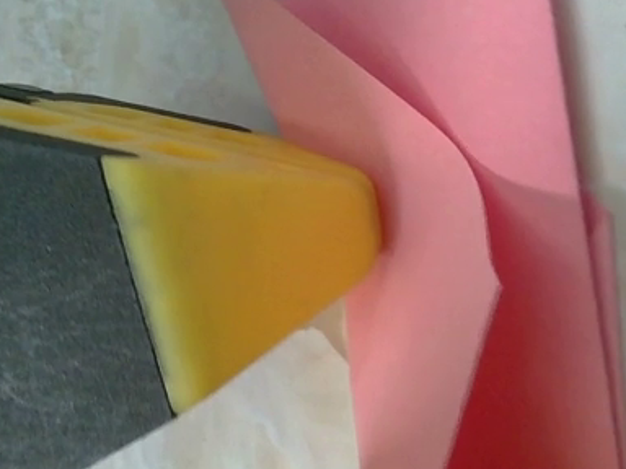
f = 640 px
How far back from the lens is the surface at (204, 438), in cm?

18

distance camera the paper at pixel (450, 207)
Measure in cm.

9

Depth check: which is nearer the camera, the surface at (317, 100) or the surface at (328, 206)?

surface at (328, 206)

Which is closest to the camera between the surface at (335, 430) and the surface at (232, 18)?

surface at (335, 430)

